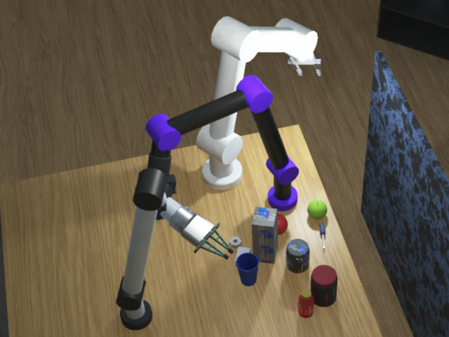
(1) distance from camera to the surface at x=55, y=305? Answer in metres. Round it.
Solution: 2.8 m
(2) Distance of the surface at x=225, y=100 relative to the cup near x=248, y=268? Answer in metres. Round it.
Solution: 0.6 m
(3) Tell me the distance from the camera to the cup near x=248, y=268. Answer in metres. Round it.
Solution: 2.9 m
(4) which one is more distant the surface at x=231, y=12 or the bottle near x=306, y=304
Solution: The surface at x=231, y=12
